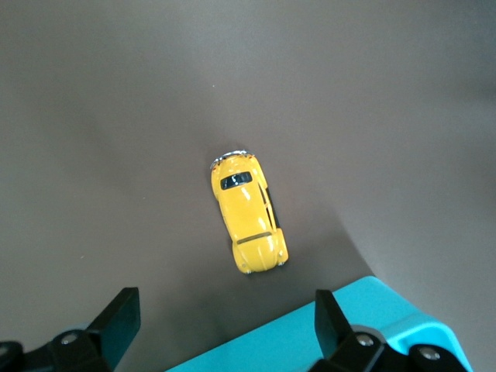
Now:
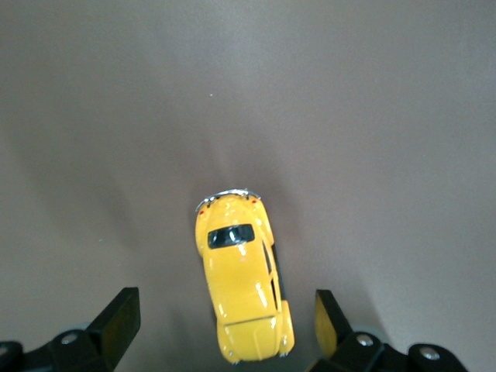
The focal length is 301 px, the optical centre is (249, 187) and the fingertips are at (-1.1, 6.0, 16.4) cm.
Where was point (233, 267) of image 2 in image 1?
[239, 201]
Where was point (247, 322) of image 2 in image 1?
[252, 239]
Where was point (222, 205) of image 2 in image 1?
[228, 162]
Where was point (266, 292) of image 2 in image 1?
[264, 217]
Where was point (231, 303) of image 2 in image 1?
[240, 226]
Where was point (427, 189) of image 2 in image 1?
[375, 139]
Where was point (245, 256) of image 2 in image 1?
[247, 193]
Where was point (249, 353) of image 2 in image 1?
[257, 264]
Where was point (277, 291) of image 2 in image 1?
[271, 218]
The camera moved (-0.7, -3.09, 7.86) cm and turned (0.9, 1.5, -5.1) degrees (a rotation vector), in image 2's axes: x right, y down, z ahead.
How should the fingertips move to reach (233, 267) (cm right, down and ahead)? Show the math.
Same point in image 1: (239, 201)
Lens distortion: small
Corrected for the turn = (239, 201) rotated by (-0.9, -1.5, 5.1) degrees = (230, 204)
Shift in y = 204 - 267 = -63 px
Pixels from centre = 204 - 187 = 17 px
Depth = (focal length · move down - pixels from centre · move ahead) / shift = (301 · (-3.09) - 17 · 7.86) / (-63) = (-930.09 - 133.62) / (-63) = -1063.71 / (-63) = 16.9 cm
Right of the camera = (x - centre x) · depth / focal length = (233 - 249) · 16.9 / 301 = -0.9 cm
Down from the camera = (y - centre y) · depth / focal length = (267 - 187) · 16.9 / 301 = 4.5 cm
From the fingertips = (right, down, depth) - fingertips = (-0.9, 4.5, 16.9) - (-1.1, 6.0, 16.4) = (0.2, -1.5, 0.5) cm
Would the fingertips close on that exact spot? maybe
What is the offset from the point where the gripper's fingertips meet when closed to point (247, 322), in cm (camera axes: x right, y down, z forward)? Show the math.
Same point in image 1: (252, 239)
Lens distortion: small
Corrected for the turn = (252, 239) rotated by (-0.9, -1.5, 5.1) degrees = (239, 244)
Shift in y = 244 - 322 = -78 px
Pixels from centre = 244 - 187 = 57 px
Depth = (focal length · move down - pixels from centre · move ahead) / shift = (301 · (-3.09) - 57 · 7.86) / (-78) = (-930.09 - 448.02) / (-78) = -1378.11 / (-78) = 17.7 cm
Right of the camera = (x - centre x) · depth / focal length = (247 - 249) · 17.7 / 301 = -0.1 cm
Down from the camera = (y - centre y) · depth / focal length = (322 - 187) · 17.7 / 301 = 7.9 cm
From the fingertips = (right, down, depth) - fingertips = (-0.1, 7.9, 17.7) - (-1.1, 6.0, 16.4) = (1.0, 1.9, 1.3) cm
Would the fingertips close on that exact spot? no
